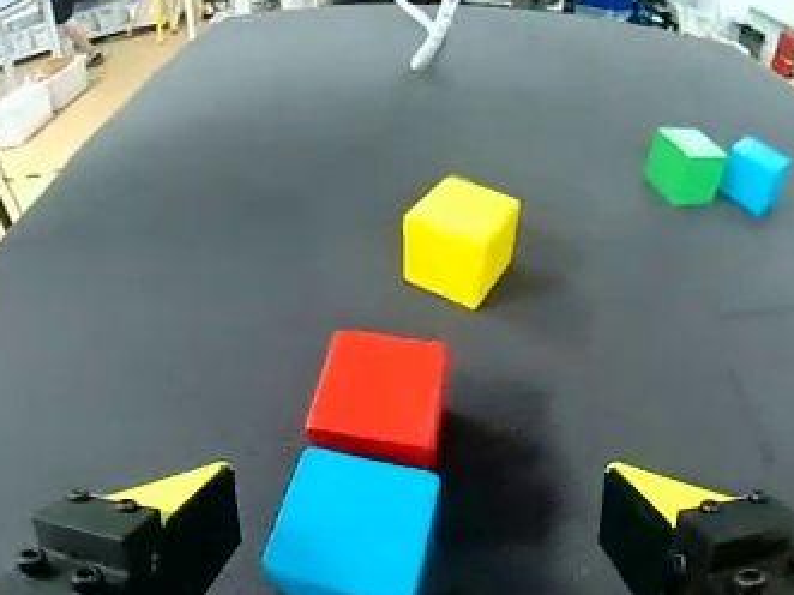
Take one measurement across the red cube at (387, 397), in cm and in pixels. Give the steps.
True span ≈ 2.9 cm
Edges: (319, 386), (442, 406)
Span in the image = sqrt((442 - 319)^2 + (406 - 386)^2) = 125 px
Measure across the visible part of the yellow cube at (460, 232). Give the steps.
True span ≈ 3.9 cm
Edges: (437, 290), (479, 185)
Span in the image = sqrt((479 - 437)^2 + (290 - 185)^2) = 113 px
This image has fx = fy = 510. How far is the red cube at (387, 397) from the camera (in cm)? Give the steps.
Distance from the camera = focal length * true span / span in the image = 510 * 2.9 / 125 = 11.8 cm
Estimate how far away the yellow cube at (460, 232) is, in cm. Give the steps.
Distance from the camera = focal length * true span / span in the image = 510 * 3.9 / 113 = 17.6 cm
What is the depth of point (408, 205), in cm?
22.2
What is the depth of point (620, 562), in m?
0.089
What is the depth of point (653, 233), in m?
0.217
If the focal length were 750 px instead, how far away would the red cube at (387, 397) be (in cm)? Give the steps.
Distance from the camera = focal length * true span / span in the image = 750 * 2.9 / 125 = 17.4 cm
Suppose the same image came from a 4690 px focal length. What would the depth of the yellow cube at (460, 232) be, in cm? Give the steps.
Distance from the camera = focal length * true span / span in the image = 4690 * 3.9 / 113 = 161.9 cm
